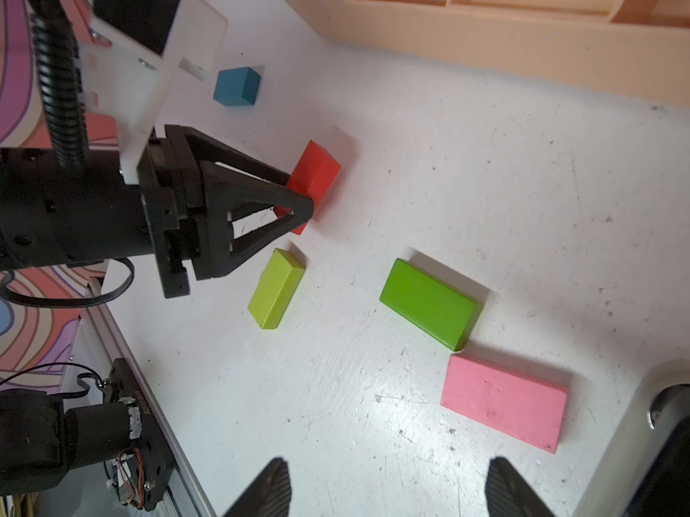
> Advance the TCP 3 cm along its approach direction: would it remain short of the pink block at pixel (x=495, y=396)? (Y/N)
Y
> Based on this wrist cam shot, is the pink block at pixel (x=495, y=396) left of where the TCP is now? (Y/N)
N
> how far is the green block at pixel (x=421, y=299) away from the gripper tips
My estimate: 11.5 cm.
